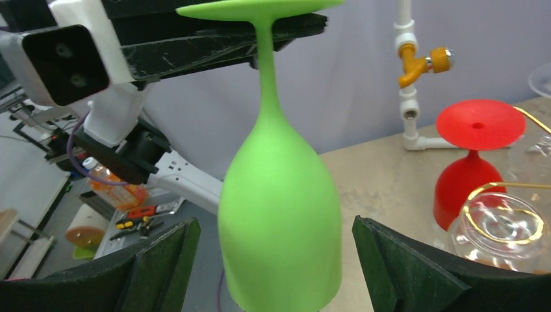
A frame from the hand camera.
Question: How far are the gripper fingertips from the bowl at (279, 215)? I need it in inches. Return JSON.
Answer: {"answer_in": 0.3}

